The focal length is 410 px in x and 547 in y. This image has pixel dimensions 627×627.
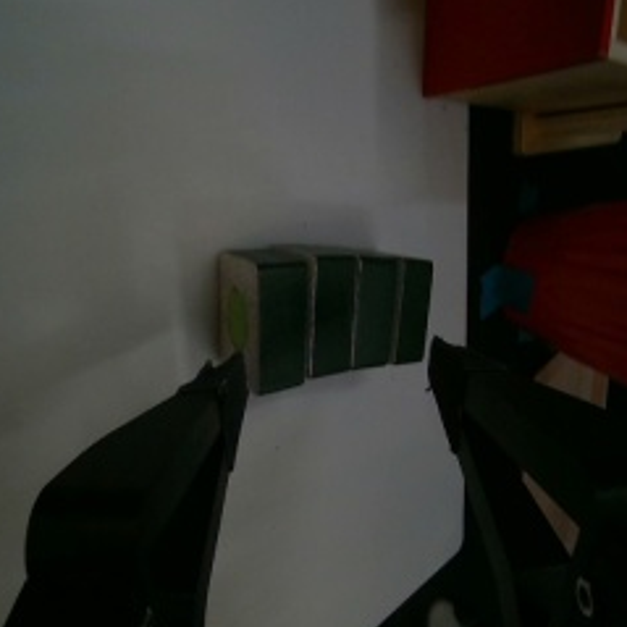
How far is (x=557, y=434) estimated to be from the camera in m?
0.081

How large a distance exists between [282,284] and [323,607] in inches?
6.69

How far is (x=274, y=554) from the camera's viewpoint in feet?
0.720

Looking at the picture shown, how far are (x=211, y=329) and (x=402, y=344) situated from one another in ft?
0.290

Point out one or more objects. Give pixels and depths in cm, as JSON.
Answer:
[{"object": "sushi roll", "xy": [323, 313], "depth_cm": 16.8}]

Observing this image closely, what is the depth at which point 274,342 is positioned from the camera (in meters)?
0.158

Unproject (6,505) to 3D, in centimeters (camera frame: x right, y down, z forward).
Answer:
(-11.1, 5.2, 14.8)

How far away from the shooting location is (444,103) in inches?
9.69

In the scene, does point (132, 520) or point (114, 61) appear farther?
point (114, 61)

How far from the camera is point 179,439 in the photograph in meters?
0.090

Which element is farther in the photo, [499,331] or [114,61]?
[499,331]

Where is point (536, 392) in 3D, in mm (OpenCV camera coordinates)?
(55, 14, 99)

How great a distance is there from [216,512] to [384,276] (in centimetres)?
10.4

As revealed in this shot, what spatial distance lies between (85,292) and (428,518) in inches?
9.97

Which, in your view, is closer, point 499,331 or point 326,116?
point 326,116

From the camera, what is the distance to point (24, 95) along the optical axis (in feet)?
0.447

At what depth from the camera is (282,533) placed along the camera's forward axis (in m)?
0.220

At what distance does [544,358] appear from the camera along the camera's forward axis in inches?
13.97
